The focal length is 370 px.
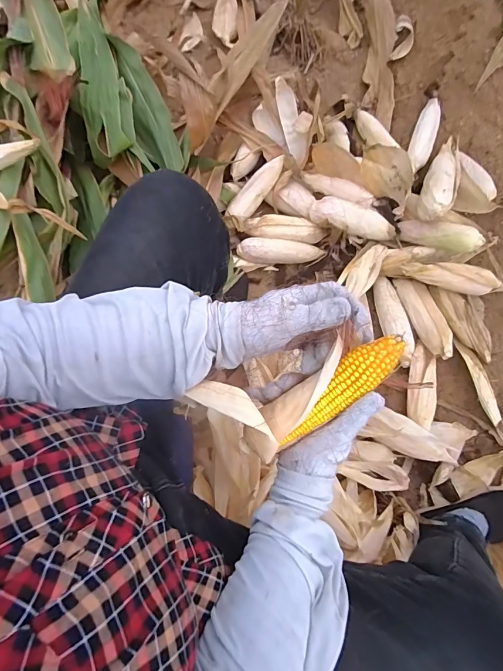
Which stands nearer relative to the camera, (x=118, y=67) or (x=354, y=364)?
(x=354, y=364)

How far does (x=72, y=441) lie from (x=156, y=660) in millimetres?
159

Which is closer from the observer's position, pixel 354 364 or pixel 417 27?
pixel 354 364

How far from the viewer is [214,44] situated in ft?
3.519

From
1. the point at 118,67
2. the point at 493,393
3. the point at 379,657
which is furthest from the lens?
the point at 118,67

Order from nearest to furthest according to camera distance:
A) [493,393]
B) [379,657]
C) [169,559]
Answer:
[169,559]
[379,657]
[493,393]

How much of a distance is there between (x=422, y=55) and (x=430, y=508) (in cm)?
109.6

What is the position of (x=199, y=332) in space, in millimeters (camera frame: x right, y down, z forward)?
(-53, -3, 383)

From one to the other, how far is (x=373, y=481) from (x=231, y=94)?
914 mm

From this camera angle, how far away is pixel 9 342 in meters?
0.335

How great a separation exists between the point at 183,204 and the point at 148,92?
2.080 ft

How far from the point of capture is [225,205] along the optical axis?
3.041ft

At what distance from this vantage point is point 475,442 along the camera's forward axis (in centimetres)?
80.5

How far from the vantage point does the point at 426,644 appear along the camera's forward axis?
0.321 meters

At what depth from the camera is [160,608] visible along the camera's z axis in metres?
0.255

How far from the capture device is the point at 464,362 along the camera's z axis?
85.2 centimetres

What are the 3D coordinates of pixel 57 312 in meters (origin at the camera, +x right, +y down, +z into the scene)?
(-0.189, -0.022, 0.372)

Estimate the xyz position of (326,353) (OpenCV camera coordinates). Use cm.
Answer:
(8.2, 2.1, 40.4)

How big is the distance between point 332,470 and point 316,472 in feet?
0.060

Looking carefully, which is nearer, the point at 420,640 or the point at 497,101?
the point at 420,640

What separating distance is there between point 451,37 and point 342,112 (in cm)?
32.4

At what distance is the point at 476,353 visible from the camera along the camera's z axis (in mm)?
803

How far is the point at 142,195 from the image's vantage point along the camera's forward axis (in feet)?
1.409
